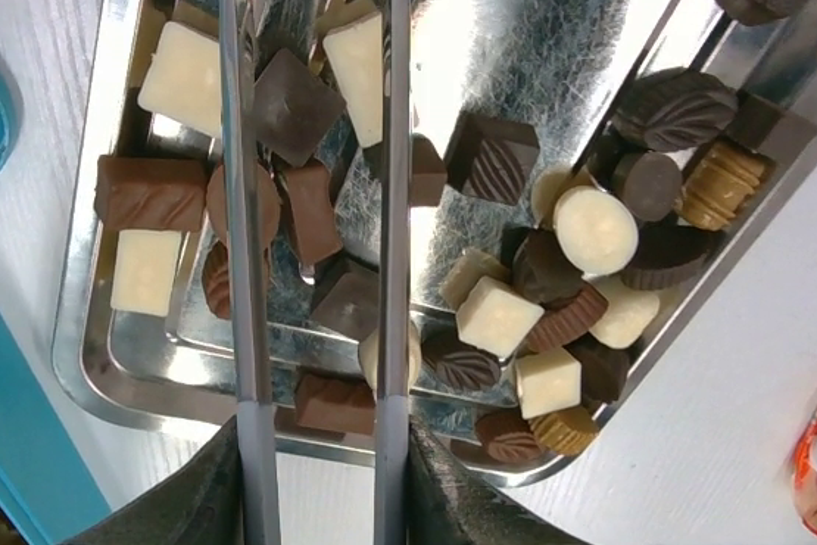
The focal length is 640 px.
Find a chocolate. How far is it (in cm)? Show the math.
Position in the image: (676, 106)
Endpoints: (674, 69), (674, 150)
Size in the image = 150 - 69 = 81 px
Actual size ~ 2.8 cm
Depth = focal length * actual size / size in the image = 640 * 2.8 / 81 = 22.1 cm
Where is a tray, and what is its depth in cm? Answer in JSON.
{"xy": [560, 43], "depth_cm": 21.2}
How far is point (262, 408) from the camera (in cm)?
11.3
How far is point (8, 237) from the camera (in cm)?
23.1
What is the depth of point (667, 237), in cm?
25.3
